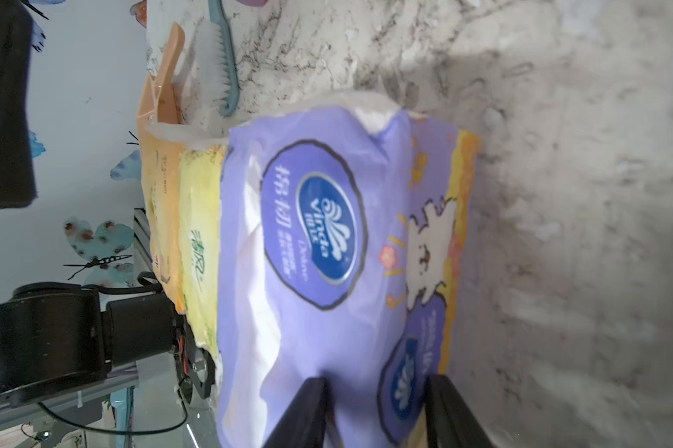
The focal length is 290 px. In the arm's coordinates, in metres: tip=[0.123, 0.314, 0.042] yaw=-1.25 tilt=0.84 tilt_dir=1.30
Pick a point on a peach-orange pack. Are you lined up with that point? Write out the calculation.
Peach-orange pack: at (156, 225)
Going straight down, the gripper lands at: (370, 396)
Gap right in the picture ≈ -0.203 m
Gap up in the picture ≈ 0.049 m
Picture right, in the arm's axes = (cos(yaw), sin(yaw)) = (cos(-1.25), sin(-1.25)) = (0.315, -0.949)
Picture up, in the arm's axes = (-sin(yaw), cos(yaw)) = (0.949, 0.315)
Move = gap right · picture right + gap up · picture up = -0.203 · (0.315, -0.949) + 0.049 · (0.949, 0.315) = (-0.017, 0.208) m
Goal = tip + move = (0.123, 0.314) + (-0.017, 0.208) = (0.106, 0.522) m
Length of the move = √((-0.017)² + 0.208²) = 0.209 m
Lined up (within 0.02 m)? 0.209 ≥ 0.02, so no
